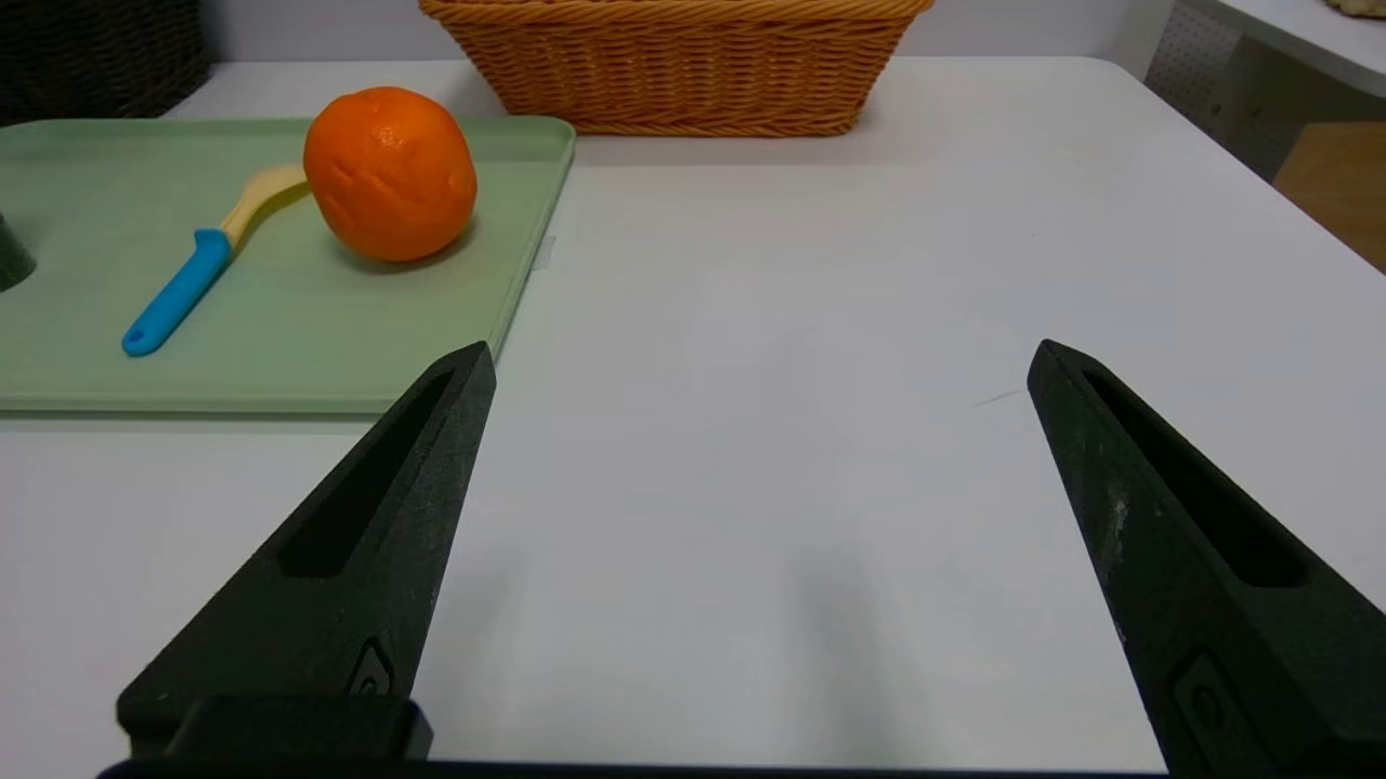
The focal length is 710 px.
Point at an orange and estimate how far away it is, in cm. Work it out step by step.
Pixel: (387, 155)
Edges: (363, 91), (419, 258)
Span in pixels = sqrt((419 - 363)^2 + (258 - 91)^2) = 176 px
Actual span: about 7.4 cm
Distance from the camera = focal length * actual span / span in pixels = 710 * 7.4 / 176 = 29.9 cm
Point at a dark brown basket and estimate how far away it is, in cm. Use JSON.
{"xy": [103, 57], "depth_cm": 44.7}
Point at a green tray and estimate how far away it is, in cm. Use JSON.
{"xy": [319, 326], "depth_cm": 30.7}
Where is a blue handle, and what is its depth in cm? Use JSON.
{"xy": [199, 272], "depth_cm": 32.5}
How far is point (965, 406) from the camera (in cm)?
26.7
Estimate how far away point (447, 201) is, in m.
0.319
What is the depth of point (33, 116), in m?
0.461
